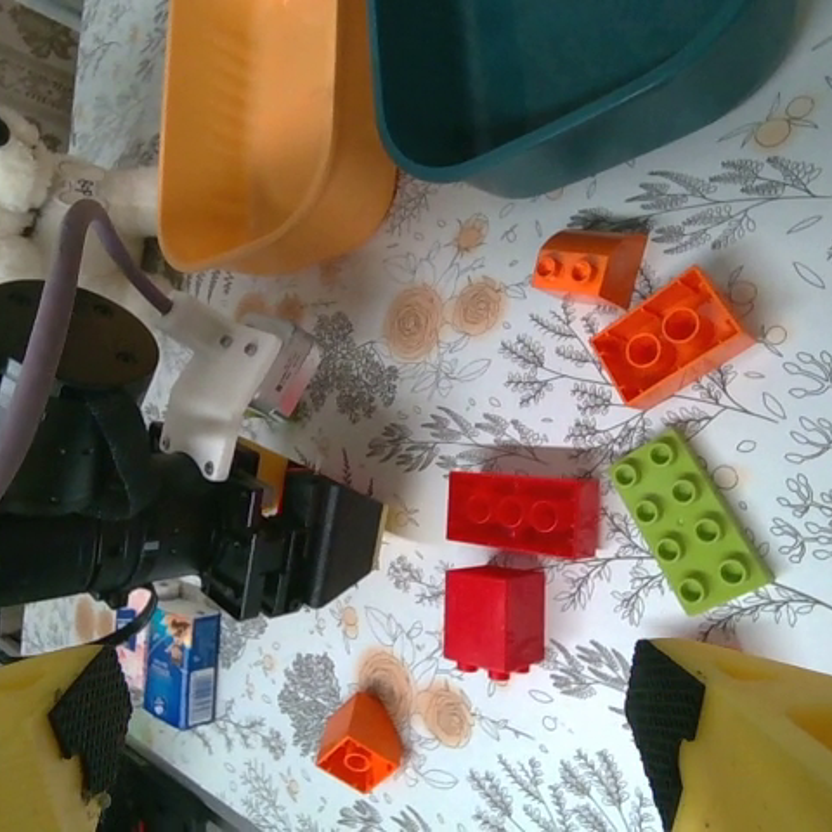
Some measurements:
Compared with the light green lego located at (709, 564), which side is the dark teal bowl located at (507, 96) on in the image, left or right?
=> left
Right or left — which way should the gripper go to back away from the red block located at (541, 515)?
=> left
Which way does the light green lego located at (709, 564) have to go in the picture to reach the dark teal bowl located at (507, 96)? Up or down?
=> up
